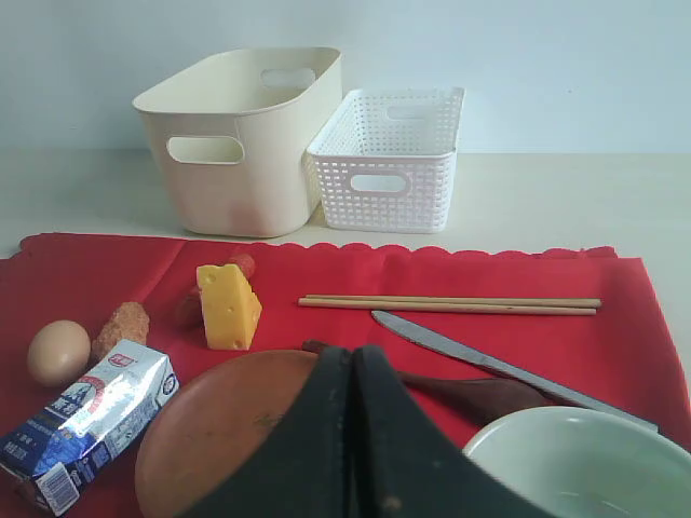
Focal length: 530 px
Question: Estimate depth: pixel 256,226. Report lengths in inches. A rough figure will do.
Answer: The camera is 22 inches from pixel 256,226.

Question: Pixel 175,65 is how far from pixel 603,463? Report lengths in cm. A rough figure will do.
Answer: Approximately 68 centimetres.

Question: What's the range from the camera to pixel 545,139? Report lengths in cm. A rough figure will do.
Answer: Close to 66 centimetres.

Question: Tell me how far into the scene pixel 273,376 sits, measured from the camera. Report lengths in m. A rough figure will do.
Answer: 0.37 metres from the camera.

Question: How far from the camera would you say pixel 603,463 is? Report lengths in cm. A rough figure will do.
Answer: Close to 28 centimetres.

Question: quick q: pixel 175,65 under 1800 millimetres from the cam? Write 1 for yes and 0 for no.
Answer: 1

